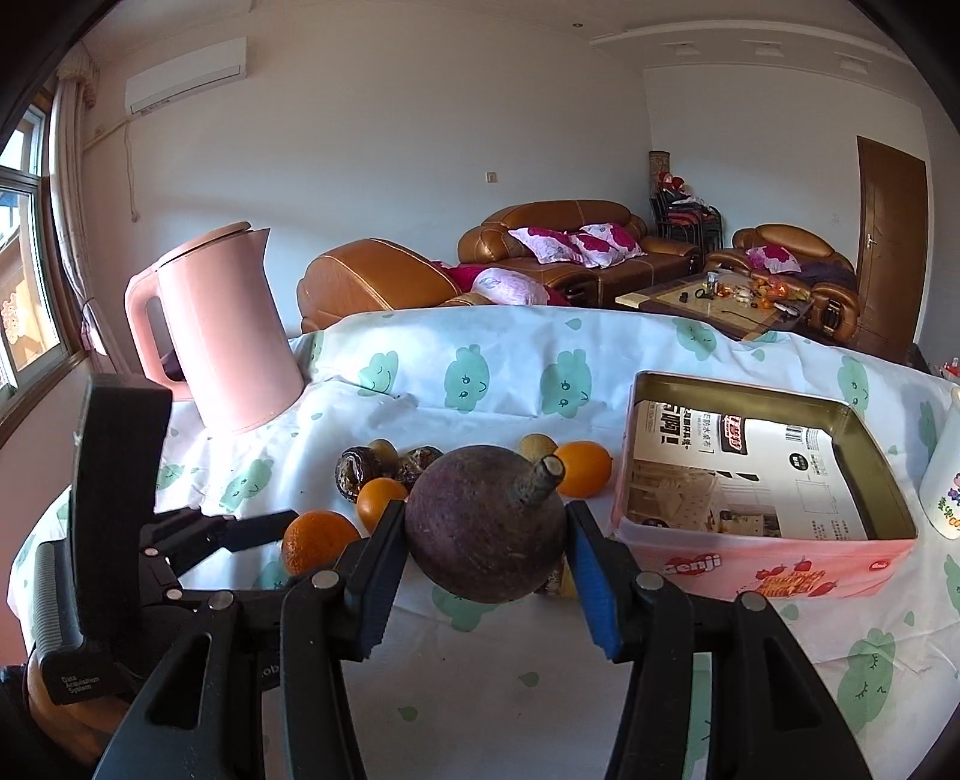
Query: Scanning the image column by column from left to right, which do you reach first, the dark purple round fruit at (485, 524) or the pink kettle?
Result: the pink kettle
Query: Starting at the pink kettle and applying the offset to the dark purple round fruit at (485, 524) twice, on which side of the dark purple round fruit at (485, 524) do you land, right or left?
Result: right
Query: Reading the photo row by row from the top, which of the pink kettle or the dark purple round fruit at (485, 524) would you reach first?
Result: the pink kettle
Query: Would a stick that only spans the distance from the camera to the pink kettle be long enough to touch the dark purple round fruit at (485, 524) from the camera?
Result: yes
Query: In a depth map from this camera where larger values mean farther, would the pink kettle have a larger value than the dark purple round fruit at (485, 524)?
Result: yes
